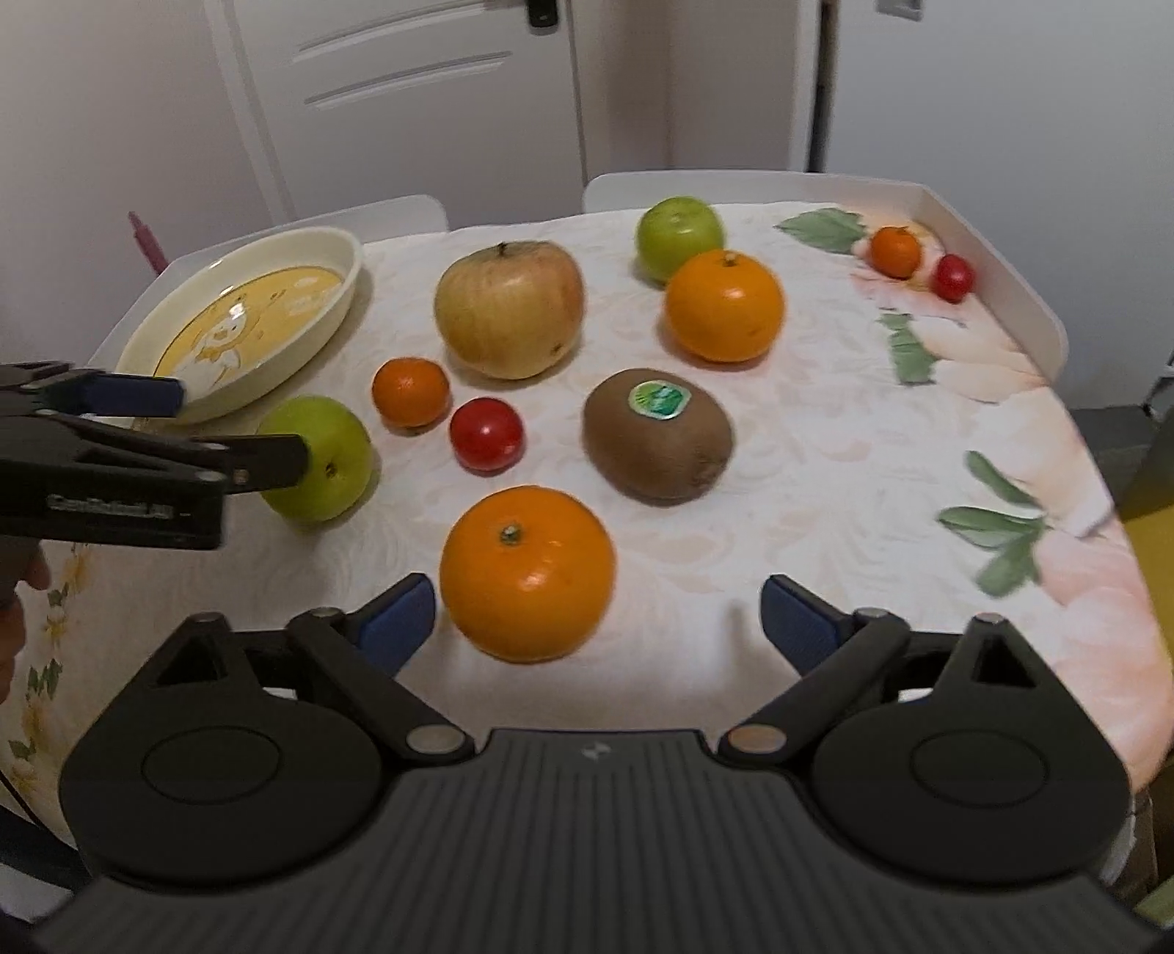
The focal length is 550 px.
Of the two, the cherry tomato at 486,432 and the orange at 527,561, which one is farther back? The cherry tomato
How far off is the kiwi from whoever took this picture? 196 mm
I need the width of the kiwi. 61 mm
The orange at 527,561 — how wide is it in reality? 54 mm
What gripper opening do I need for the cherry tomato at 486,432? 31 mm
